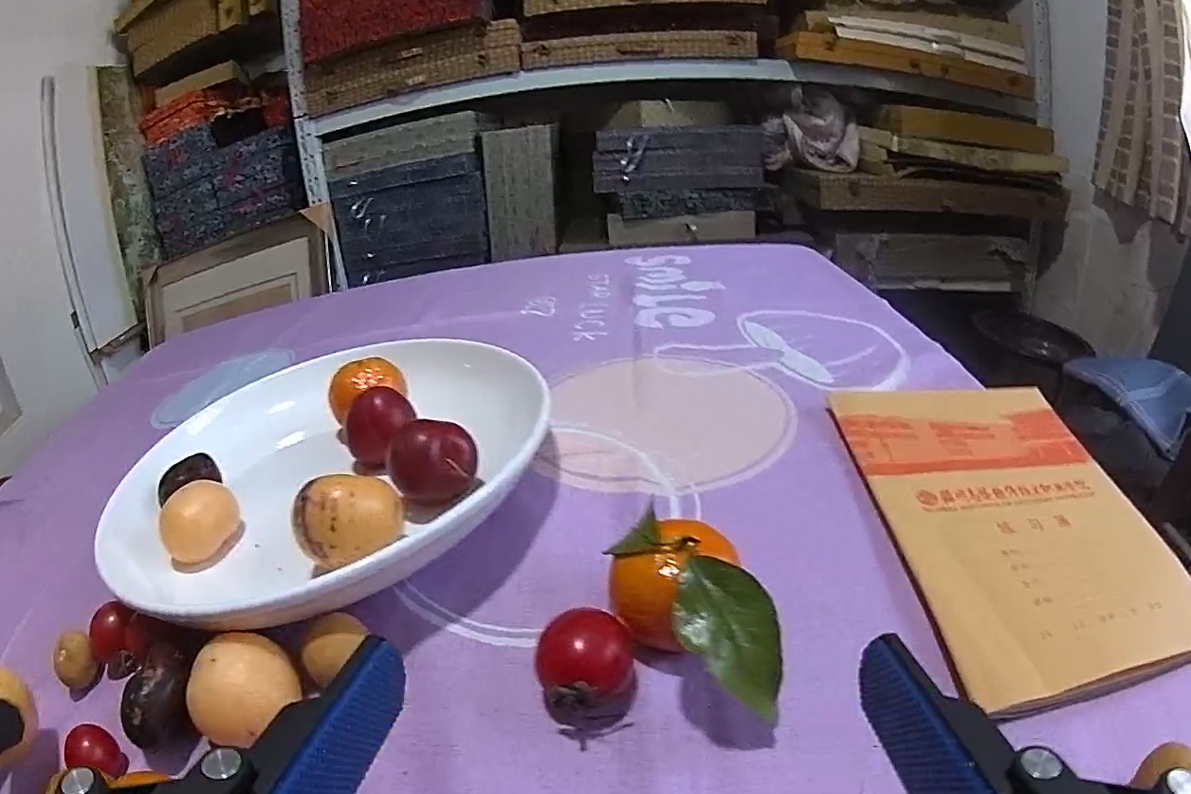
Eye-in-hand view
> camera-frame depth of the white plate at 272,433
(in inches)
Somewhere near 13 inches.
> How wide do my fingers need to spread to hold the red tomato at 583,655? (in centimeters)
Around 3 centimeters, I'd say.
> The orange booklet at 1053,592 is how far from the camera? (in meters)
Roughly 0.19 meters from the viewpoint.
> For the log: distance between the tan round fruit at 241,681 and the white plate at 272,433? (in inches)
I'd say 9 inches.
